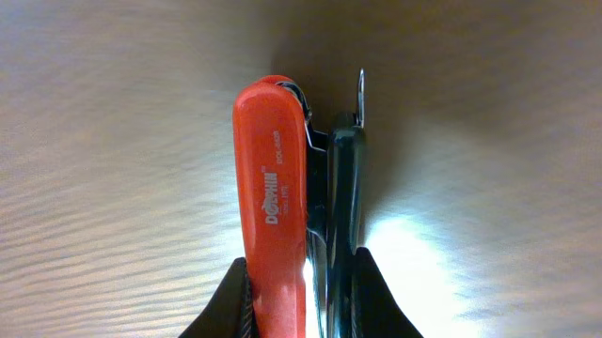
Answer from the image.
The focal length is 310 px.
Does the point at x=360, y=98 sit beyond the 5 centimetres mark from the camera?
Yes
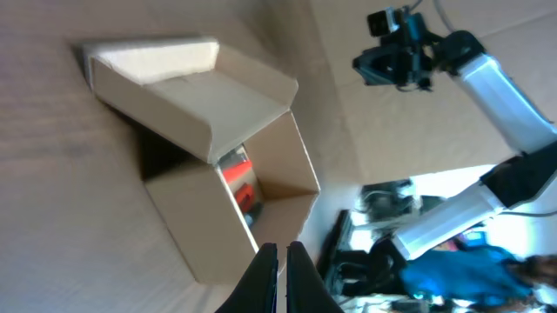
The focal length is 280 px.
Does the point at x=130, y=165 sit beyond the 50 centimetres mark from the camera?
No
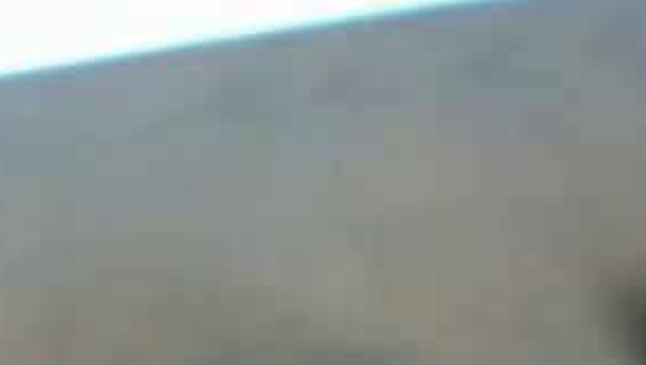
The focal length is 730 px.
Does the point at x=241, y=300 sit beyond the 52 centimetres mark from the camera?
No
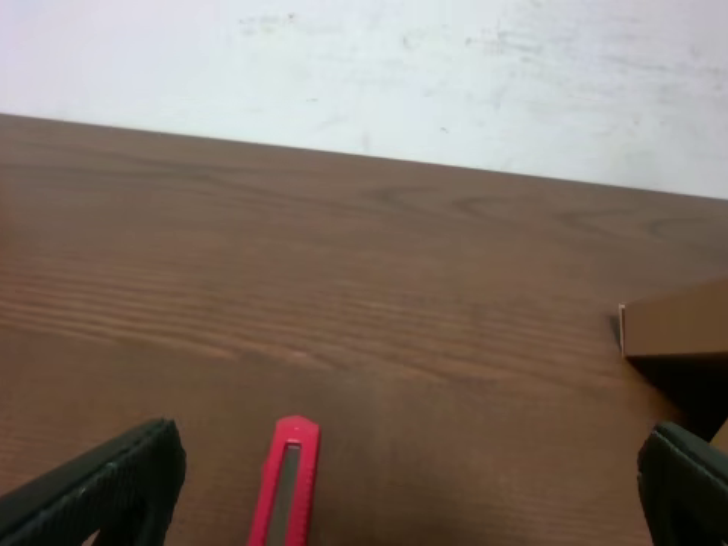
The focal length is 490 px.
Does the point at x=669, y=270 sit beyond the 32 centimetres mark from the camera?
Yes
